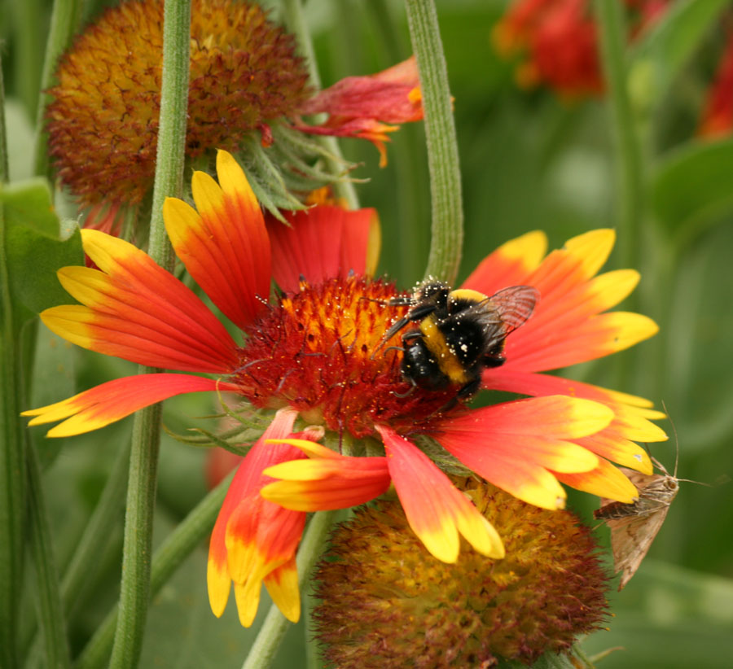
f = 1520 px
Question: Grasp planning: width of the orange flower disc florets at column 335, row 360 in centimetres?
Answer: 2.4 cm

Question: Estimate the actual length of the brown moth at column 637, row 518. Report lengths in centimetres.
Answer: 1.5 cm

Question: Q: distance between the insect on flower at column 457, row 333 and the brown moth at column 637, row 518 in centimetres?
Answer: 2.9 cm

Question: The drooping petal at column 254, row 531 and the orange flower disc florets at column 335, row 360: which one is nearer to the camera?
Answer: the drooping petal

